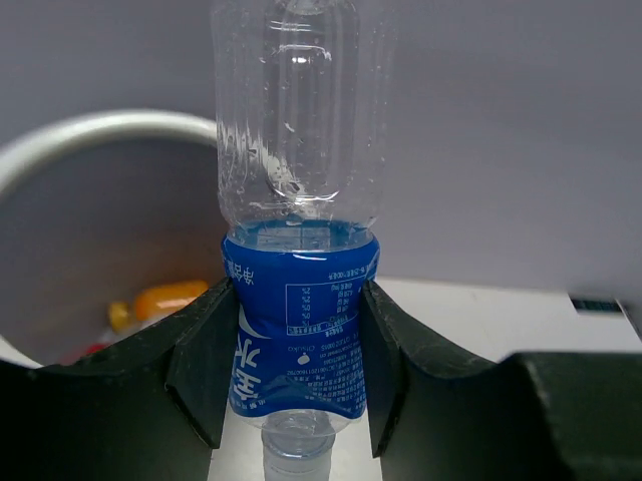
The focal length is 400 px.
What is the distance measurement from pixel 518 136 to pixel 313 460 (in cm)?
41.3

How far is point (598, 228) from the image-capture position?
579 mm

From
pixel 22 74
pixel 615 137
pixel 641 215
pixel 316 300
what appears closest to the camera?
pixel 316 300

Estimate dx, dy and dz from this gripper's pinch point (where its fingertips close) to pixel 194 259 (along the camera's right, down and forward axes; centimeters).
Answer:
(-14.1, 0.1, 33.4)

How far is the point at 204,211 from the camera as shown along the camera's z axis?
0.42 m

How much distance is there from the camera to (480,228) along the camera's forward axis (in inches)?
22.19

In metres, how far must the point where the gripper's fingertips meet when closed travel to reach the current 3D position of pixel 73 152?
0.27

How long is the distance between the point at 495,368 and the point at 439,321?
625mm

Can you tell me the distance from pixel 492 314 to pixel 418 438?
670 mm

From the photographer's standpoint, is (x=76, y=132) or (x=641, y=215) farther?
(x=641, y=215)

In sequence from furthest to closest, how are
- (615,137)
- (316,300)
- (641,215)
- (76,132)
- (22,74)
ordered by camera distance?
(641,215) > (615,137) > (22,74) > (76,132) > (316,300)

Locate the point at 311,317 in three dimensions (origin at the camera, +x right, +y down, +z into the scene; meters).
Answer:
(-0.001, 0.025, 0.134)

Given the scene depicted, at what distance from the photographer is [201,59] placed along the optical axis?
13.79 inches

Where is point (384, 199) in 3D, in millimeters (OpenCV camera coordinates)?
(92, -57, 507)

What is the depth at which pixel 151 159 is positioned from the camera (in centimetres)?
36.7

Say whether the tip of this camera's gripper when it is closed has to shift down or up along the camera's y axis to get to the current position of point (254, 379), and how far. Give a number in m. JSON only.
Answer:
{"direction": "down", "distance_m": 0.033}

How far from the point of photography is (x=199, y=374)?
9.4 cm

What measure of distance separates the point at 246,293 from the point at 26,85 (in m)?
0.37

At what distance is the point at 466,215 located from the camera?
1.770 feet

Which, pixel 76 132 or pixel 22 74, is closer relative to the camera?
pixel 76 132

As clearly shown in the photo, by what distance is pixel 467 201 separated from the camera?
51.9cm

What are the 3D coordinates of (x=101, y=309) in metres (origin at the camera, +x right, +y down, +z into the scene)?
(-0.247, 0.076, 0.456)

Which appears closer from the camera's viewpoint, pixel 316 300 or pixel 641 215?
pixel 316 300

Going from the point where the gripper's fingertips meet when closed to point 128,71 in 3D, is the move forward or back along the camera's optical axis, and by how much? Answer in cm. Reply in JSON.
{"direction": "forward", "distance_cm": 20.6}

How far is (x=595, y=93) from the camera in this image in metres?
0.40

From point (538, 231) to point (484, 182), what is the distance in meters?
0.16

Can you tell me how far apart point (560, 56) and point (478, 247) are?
29.6 cm
